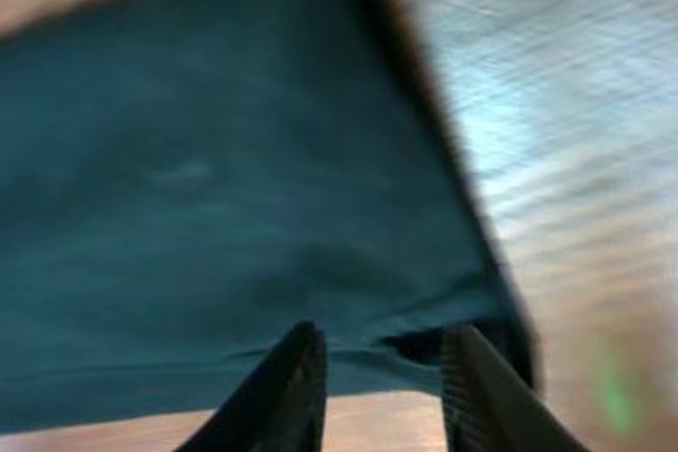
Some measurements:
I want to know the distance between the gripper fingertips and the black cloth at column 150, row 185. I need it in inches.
3.4 in.
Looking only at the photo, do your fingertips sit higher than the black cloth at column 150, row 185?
No.
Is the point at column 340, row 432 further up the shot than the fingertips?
No.
